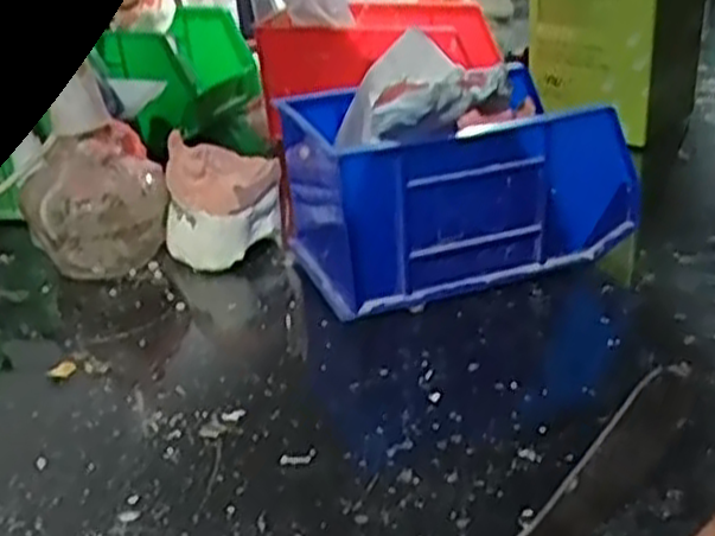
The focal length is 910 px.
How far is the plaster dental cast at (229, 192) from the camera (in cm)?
52.1
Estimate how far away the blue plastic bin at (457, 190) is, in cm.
49.1
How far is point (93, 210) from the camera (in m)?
0.478
